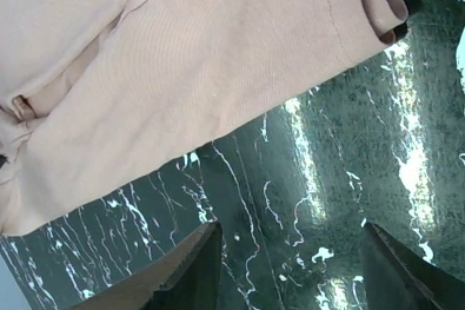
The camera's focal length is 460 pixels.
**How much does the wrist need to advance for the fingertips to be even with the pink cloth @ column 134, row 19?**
Roughly 19.0 centimetres.

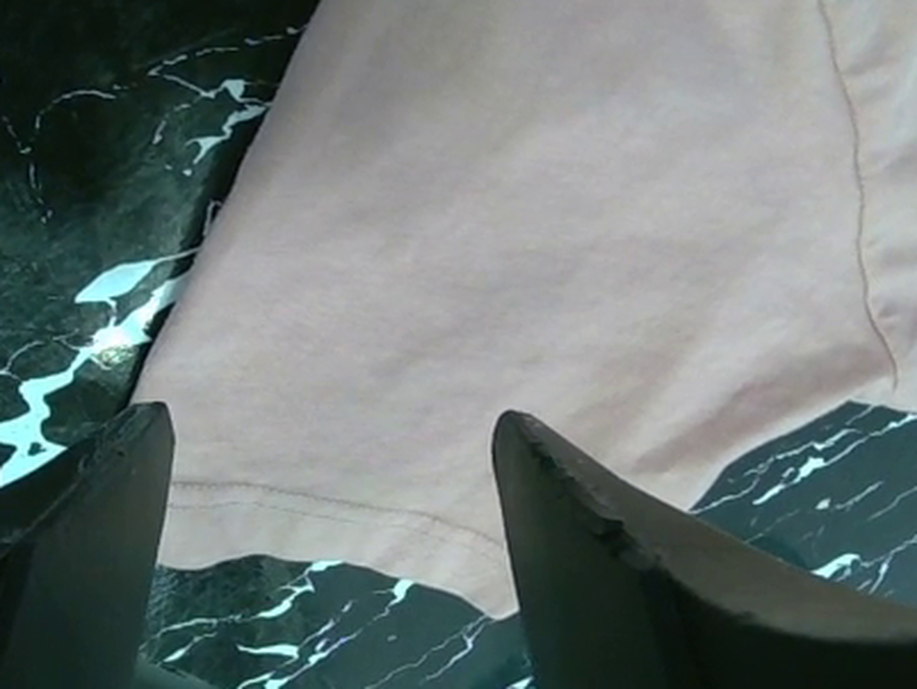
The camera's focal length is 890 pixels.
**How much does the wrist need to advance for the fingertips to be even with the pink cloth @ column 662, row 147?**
Roughly 6.3 centimetres.

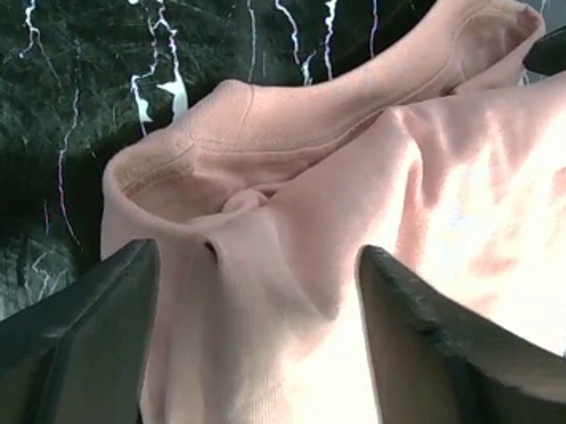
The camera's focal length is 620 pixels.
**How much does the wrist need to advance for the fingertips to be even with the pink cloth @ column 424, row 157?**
Roughly 6.3 centimetres.

